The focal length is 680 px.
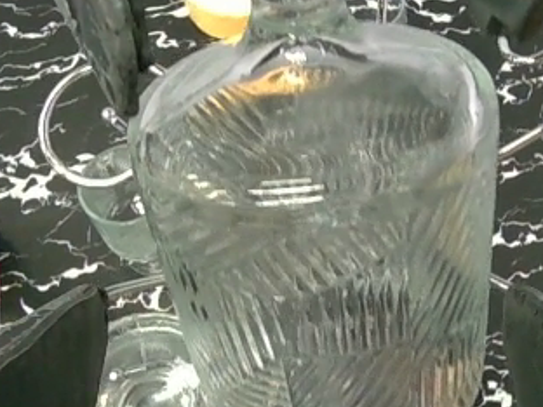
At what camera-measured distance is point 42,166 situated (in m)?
0.647

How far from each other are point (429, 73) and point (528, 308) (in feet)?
0.173

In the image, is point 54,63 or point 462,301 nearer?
point 462,301

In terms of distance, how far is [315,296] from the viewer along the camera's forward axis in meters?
0.108

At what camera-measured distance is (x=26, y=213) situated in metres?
0.625

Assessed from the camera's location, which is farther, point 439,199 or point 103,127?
point 103,127

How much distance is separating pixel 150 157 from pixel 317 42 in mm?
33

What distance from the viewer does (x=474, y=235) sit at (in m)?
0.114

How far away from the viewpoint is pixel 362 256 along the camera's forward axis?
104mm

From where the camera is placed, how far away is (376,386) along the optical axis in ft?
0.385

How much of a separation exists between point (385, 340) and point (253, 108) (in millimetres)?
44

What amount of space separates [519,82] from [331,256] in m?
0.621

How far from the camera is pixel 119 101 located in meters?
0.088

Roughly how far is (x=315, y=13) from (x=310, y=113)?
0.018 meters

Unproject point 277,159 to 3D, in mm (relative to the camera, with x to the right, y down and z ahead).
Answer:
(1, -7, 104)

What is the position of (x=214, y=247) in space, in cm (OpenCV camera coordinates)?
(-0.9, 0.7, 10.9)

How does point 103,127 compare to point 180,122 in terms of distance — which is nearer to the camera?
point 180,122

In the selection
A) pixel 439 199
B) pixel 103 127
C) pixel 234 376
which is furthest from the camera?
pixel 103 127

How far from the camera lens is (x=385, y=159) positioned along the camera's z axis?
3.99 inches

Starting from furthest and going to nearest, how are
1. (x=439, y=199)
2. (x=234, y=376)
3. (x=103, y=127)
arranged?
(x=103, y=127)
(x=234, y=376)
(x=439, y=199)

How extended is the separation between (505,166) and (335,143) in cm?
55.7

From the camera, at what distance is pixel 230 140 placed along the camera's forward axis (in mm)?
108

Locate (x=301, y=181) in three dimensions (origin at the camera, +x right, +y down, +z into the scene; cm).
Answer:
(0.5, -0.3, 10.1)
